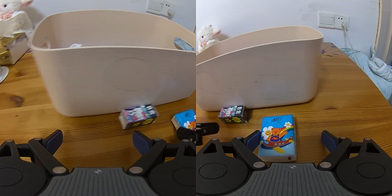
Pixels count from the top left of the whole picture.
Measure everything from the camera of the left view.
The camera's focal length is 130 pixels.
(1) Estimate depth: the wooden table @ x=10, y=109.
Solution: Maybe 0.200 m.
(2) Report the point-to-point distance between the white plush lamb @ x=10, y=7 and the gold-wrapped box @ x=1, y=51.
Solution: It comes to 0.179 m.
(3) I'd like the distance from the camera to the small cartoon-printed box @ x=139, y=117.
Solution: About 0.172 m from the camera.
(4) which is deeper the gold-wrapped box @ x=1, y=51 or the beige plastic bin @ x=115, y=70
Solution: Probably the gold-wrapped box.
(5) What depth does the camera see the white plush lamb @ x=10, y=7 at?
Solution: Maybe 0.279 m.
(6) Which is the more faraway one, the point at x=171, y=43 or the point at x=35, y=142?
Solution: I'd go with the point at x=171, y=43.
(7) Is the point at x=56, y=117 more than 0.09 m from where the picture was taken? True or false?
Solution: True
